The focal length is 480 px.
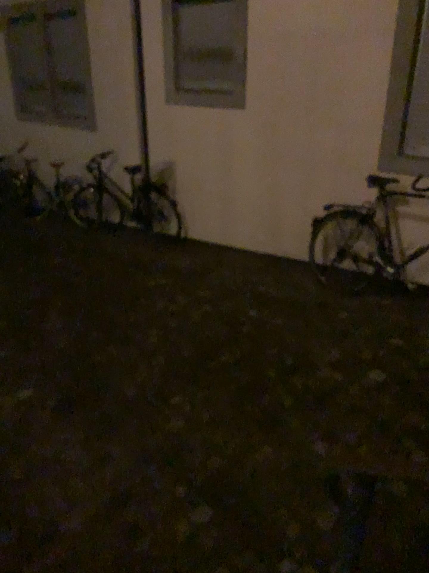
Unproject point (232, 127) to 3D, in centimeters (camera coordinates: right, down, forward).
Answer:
(19, -153, 482)

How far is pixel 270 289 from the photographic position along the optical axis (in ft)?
14.3

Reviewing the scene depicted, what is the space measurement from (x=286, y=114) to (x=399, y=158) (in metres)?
1.12

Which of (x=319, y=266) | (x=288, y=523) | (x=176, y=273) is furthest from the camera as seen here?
(x=176, y=273)

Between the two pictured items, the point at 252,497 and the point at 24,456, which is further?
the point at 24,456

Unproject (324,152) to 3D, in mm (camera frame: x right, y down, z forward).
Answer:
(971, -1124, 4223)

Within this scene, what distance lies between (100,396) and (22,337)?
3.74 feet

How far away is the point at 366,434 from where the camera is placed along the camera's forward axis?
2475 mm

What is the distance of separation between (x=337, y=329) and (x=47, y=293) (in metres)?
2.65

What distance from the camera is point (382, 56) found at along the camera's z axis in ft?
12.0

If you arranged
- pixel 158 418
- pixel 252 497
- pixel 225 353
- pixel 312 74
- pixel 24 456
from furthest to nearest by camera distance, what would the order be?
pixel 312 74 → pixel 225 353 → pixel 158 418 → pixel 24 456 → pixel 252 497

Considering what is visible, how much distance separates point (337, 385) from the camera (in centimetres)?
291

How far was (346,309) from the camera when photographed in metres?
3.87

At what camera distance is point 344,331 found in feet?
11.6

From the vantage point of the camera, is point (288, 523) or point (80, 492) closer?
point (288, 523)

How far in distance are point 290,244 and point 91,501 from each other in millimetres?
3234

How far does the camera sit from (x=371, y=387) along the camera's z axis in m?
2.88

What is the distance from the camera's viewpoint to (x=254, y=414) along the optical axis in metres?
2.69

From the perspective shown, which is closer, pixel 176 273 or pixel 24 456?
pixel 24 456

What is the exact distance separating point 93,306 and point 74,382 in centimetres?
121

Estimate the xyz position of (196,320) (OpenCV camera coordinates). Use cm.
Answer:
(-14, 32, 388)

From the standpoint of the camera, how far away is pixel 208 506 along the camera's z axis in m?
2.12

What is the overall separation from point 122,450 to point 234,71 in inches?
142
